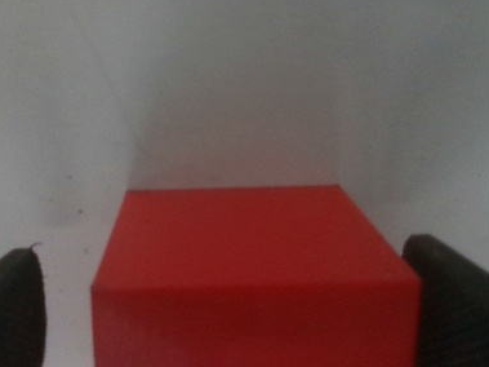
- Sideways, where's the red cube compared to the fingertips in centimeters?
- right: 0.3 centimetres
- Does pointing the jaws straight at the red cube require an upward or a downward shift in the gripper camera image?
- up
